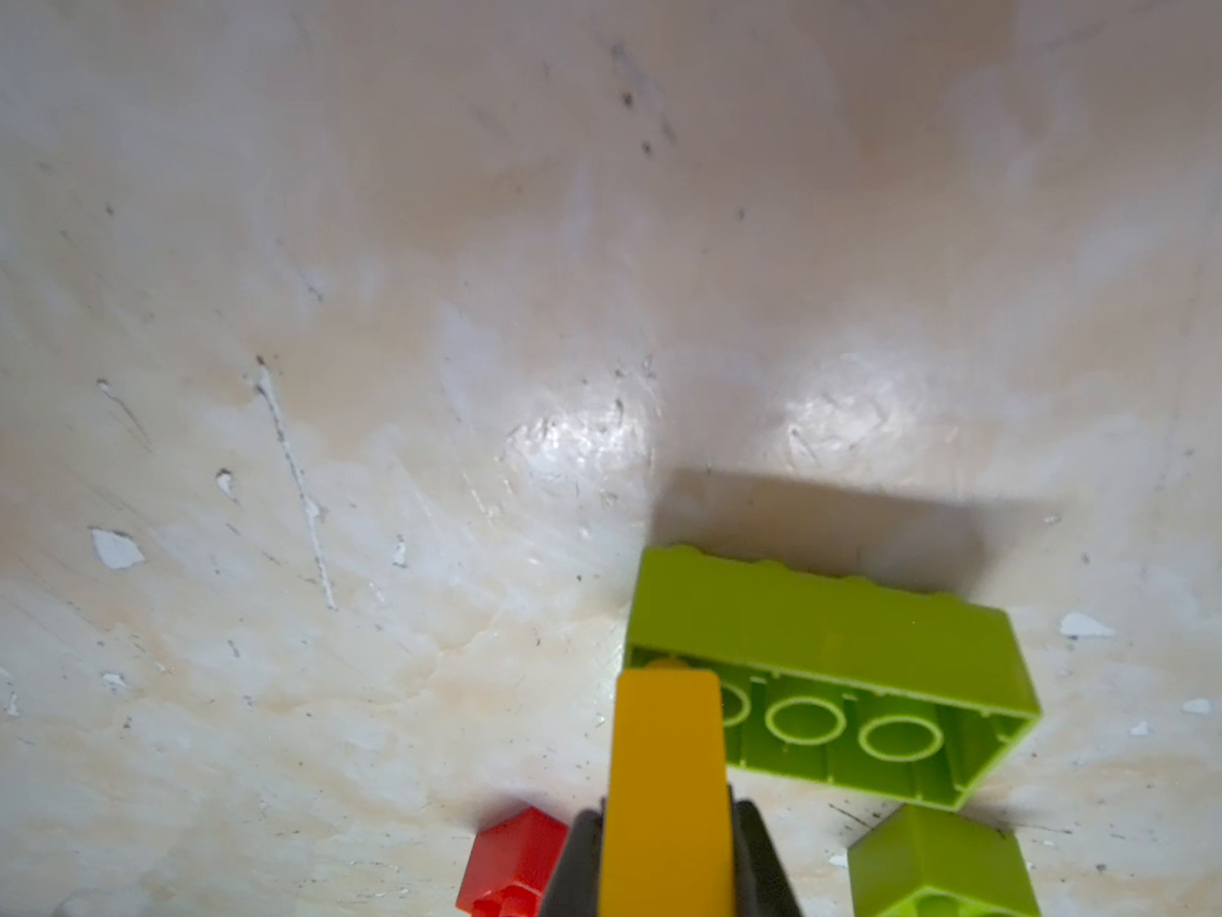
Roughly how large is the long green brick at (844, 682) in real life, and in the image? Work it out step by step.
Real size ≈ 6.4 cm
Endpoints: (627, 642), (1039, 718)
Apparent size = √((1039 − 627)² + (718 − 642)²) = 419 px
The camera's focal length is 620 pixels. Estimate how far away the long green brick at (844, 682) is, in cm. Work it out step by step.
Depth = focal length × real size ÷ apparent size = 620 × 6.4 ÷ 419 = 9.5 cm
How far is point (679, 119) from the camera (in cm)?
7.6
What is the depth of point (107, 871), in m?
0.256
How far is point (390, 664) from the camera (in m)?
0.148
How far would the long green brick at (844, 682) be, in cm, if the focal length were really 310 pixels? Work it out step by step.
Depth = focal length × real size ÷ apparent size = 310 × 6.4 ÷ 419 = 4.7 cm
